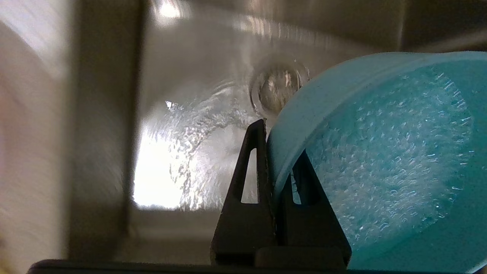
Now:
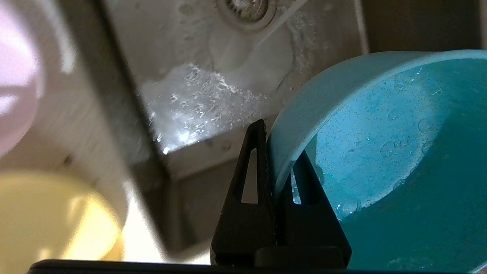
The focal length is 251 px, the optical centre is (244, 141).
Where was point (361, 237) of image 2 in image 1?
out of view
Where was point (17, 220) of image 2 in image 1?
out of view
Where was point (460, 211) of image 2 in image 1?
out of view
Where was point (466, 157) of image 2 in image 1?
out of view
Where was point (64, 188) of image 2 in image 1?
out of view
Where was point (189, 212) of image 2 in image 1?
out of view
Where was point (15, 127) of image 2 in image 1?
out of view
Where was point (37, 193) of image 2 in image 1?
out of view
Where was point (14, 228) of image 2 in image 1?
out of view
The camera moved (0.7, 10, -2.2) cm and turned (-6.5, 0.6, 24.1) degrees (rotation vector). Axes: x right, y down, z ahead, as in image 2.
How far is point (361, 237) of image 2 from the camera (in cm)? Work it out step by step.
Match in image 1: out of view, so can't triangulate
Depth by eye ≈ 15.4 cm
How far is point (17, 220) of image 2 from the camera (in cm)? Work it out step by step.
Match in image 1: out of view, so can't triangulate
Depth by eye ≈ 19.6 cm
